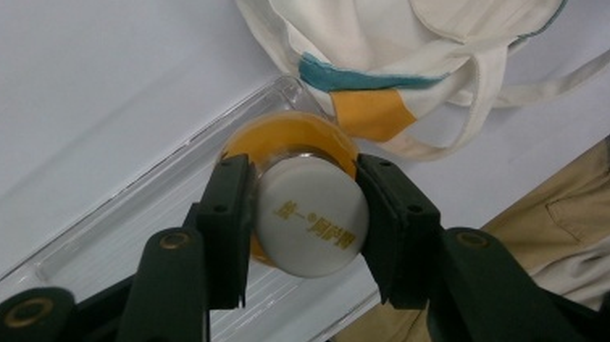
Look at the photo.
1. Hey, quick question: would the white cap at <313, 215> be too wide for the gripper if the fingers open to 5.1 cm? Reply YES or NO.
NO
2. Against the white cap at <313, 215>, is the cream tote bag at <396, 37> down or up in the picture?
Up
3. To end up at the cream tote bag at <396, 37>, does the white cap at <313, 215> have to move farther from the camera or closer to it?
Farther
